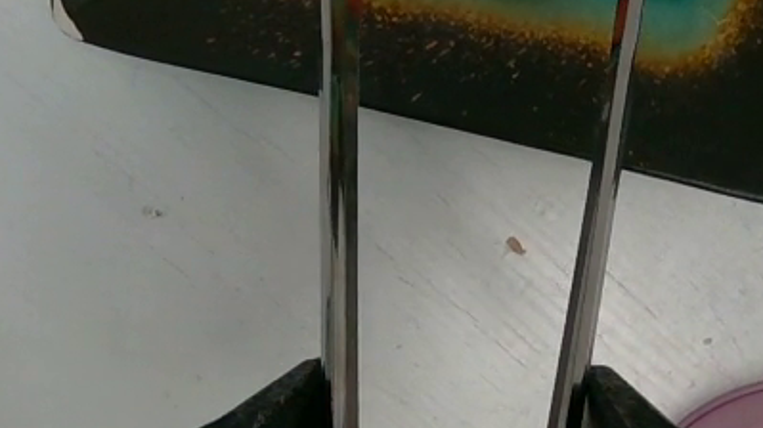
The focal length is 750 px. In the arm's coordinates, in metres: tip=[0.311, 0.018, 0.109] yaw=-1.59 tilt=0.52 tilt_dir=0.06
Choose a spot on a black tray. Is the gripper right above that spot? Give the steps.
Black tray: pixel (461, 88)
Where the gripper would land: (484, 237)
Error right in the image ≈ -0.005 m
Error up in the image ≈ 0.049 m
Image right, in the arm's axes = (cos(yaw), sin(yaw)) = (cos(-1.59), sin(-1.59)) = (-0.019, -1.000)
Image up, in the arm's axes = (-sin(yaw), cos(yaw)) = (1.000, -0.019)
Move = error right × image right + error up × image up = -0.005 × (-0.019, -1.000) + 0.049 × (1.000, -0.019) = (0.049, 0.004) m
New position = tip + move = (0.311, 0.018) + (0.049, 0.004) = (0.360, 0.022) m
Distance to move = √(0.049² + 0.004²) = 0.049 m
Lined up (within 0.02 m)? 0.049 ≥ 0.02, so no
